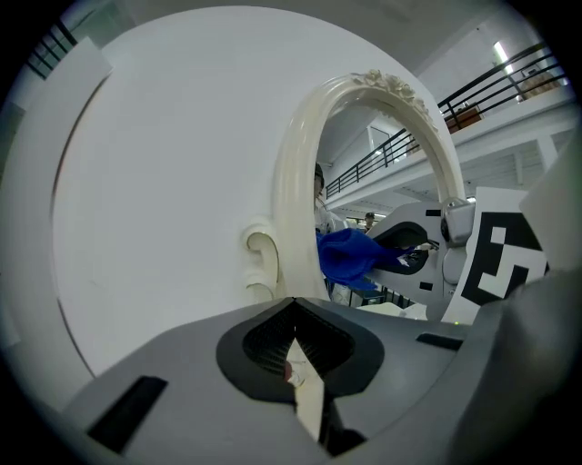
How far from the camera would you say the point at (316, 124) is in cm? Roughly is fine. 16 centimetres
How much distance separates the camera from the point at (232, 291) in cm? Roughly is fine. 16 centimetres
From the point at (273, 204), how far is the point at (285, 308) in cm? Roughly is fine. 11 centimetres
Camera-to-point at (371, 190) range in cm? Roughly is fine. 338 centimetres
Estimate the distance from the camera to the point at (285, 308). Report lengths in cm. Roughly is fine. 9 centimetres
